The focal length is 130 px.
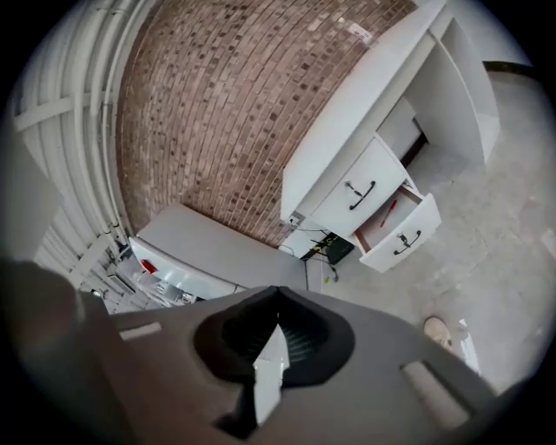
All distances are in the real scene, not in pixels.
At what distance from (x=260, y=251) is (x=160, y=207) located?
1305mm

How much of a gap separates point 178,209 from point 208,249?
0.499 m

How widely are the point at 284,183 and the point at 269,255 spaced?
83.7cm

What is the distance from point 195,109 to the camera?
0.669 m

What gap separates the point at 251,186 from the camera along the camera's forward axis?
1.030 m

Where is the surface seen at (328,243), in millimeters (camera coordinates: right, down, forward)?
(491, 212, 1237)

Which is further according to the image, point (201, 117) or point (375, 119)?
point (201, 117)

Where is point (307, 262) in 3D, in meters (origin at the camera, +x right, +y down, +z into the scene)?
(0.327, 0.457, 1.422)

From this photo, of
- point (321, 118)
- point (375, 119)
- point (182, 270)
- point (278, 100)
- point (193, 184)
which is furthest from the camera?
point (193, 184)

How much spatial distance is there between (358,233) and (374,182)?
0.908ft

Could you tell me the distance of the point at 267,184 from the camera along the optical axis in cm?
101.4

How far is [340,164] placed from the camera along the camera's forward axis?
1.084 feet

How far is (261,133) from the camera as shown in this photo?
2.556 feet

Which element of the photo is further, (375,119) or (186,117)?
(186,117)

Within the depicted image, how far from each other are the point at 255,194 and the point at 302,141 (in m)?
0.549

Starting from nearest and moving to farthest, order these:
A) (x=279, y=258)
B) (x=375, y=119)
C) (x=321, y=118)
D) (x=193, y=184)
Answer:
(x=375, y=119) < (x=321, y=118) < (x=193, y=184) < (x=279, y=258)

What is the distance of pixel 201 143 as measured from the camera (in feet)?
2.716

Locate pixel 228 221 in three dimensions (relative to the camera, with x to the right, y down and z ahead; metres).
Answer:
(-0.504, -0.011, 1.280)

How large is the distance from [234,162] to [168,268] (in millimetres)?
948

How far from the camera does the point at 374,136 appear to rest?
27.6cm

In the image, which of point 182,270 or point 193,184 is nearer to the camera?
point 182,270

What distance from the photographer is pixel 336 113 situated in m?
0.393

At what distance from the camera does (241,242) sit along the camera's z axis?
3.946ft
